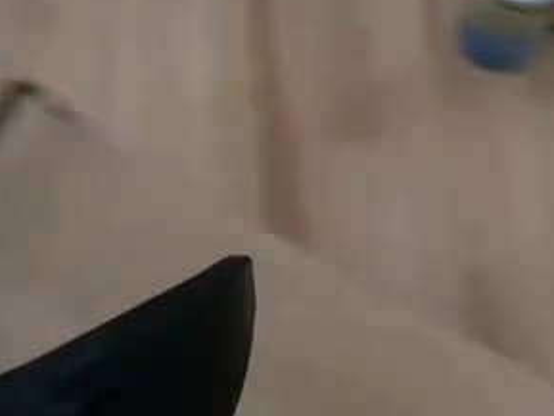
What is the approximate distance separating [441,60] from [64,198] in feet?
0.951

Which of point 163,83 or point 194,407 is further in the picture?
point 163,83

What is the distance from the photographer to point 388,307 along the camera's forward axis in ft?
0.931

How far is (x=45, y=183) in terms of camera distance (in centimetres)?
32.6

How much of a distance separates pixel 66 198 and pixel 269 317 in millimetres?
115

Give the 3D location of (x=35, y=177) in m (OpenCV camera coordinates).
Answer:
(-0.114, -0.015, 0.327)

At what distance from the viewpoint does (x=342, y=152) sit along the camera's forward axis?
1.507 ft

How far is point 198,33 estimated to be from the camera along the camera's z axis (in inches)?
19.81

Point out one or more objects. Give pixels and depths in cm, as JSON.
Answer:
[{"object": "board", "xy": [100, 248], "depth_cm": 31.2}]

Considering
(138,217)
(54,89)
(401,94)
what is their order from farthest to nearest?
(54,89) > (401,94) > (138,217)

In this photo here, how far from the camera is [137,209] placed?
0.315m

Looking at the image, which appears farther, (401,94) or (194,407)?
(401,94)

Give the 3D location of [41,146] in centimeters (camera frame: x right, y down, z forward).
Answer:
(-11.3, -3.1, 33.1)

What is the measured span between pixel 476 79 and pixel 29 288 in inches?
12.97

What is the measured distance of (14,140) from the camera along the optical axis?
1.077ft

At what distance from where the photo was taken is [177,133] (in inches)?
19.03

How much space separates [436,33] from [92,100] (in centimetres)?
26.8

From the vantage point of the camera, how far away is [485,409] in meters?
0.265
